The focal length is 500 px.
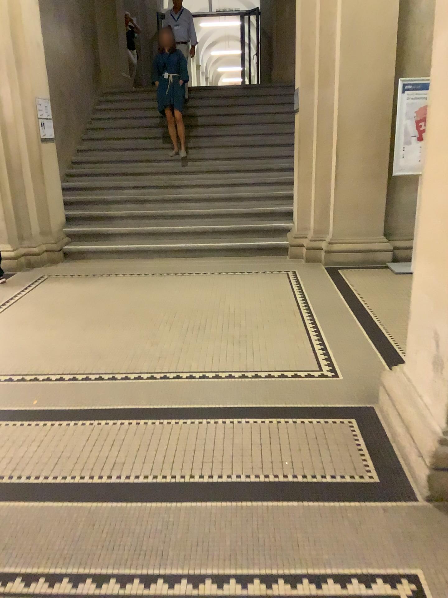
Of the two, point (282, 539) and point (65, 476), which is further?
point (65, 476)

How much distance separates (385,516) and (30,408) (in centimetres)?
185

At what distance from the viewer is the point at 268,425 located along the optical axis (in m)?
2.47

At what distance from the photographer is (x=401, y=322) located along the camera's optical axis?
369 centimetres

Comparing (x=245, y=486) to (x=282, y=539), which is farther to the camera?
(x=245, y=486)

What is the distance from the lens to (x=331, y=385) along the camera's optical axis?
9.28ft

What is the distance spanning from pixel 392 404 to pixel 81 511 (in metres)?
1.47

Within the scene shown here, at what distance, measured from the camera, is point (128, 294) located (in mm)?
4605

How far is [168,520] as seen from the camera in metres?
1.89

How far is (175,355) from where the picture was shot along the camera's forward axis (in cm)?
331

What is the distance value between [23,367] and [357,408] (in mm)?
2086

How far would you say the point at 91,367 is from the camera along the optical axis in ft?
10.5

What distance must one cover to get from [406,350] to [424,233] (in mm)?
600

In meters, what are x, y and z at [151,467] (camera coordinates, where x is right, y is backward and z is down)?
(-0.31, -2.19, 0.77)

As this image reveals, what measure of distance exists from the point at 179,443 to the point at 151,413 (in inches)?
13.2

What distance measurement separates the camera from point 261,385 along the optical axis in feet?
9.39

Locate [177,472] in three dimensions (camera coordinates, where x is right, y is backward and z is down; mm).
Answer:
(-197, -2146, 771)

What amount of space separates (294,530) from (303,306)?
2.47 metres

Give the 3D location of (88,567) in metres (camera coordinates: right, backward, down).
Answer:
(-0.45, -1.68, 0.93)

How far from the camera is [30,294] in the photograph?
470cm

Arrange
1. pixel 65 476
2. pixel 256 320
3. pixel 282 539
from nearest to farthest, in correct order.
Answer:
pixel 282 539
pixel 65 476
pixel 256 320

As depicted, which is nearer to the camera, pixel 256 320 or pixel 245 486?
pixel 245 486

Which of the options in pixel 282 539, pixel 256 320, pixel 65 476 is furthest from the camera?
pixel 256 320
